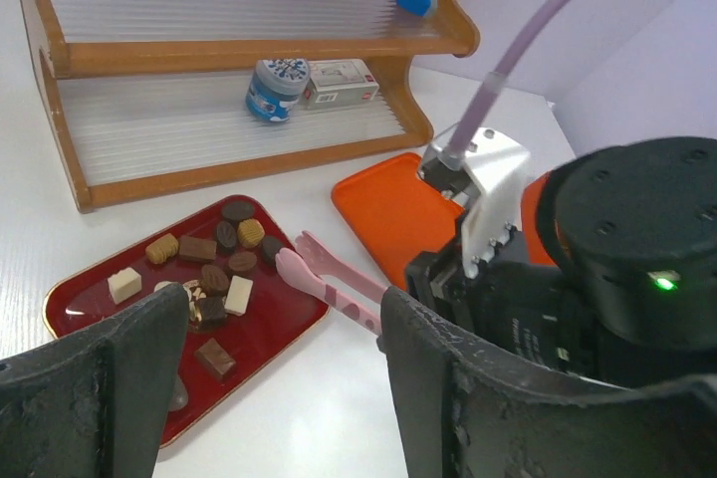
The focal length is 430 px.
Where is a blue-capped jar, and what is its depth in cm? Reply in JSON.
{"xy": [279, 77], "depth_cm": 49.7}
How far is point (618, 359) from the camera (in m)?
0.19
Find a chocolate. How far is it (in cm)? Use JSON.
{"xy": [215, 358], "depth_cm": 39.0}
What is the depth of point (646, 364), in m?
0.18
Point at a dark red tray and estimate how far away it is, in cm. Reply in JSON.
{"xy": [259, 333], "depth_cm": 43.1}
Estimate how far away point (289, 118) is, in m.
0.58
